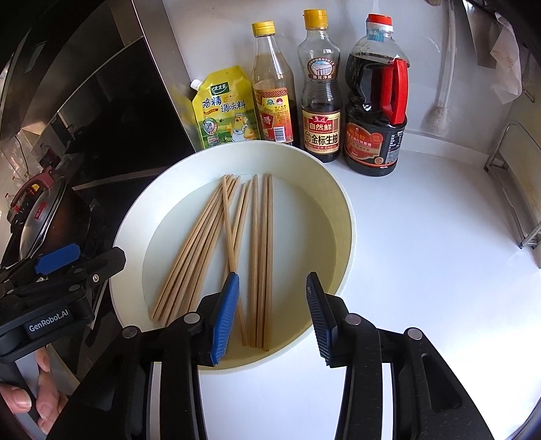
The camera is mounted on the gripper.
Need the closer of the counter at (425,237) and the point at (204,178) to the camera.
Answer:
counter at (425,237)
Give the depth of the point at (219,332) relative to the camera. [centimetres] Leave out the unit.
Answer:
7.4
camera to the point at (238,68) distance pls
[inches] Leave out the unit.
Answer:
11.9
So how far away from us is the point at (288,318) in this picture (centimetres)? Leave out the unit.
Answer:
19.3
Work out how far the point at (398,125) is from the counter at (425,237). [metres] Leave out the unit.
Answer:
0.162
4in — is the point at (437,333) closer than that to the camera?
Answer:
No.
